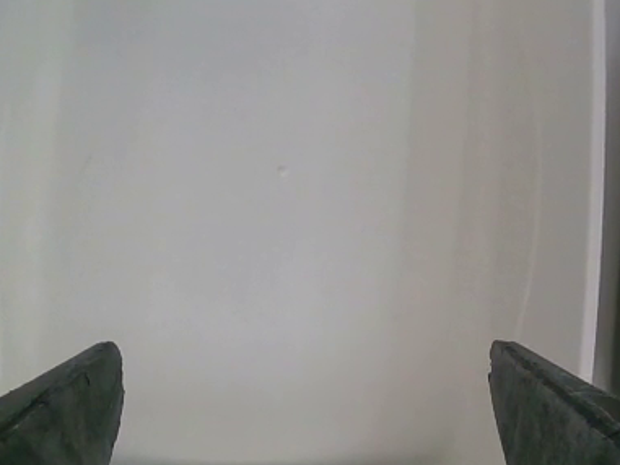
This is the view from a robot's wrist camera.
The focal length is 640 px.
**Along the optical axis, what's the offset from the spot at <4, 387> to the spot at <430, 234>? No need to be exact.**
Around 87 mm deeper.

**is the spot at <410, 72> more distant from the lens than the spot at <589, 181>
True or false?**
true

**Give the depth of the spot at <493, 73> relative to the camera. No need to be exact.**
Somewhere near 443 mm.

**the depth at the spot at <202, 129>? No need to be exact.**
Depth: 393 mm.

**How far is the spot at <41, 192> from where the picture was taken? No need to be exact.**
About 363 mm from the camera.

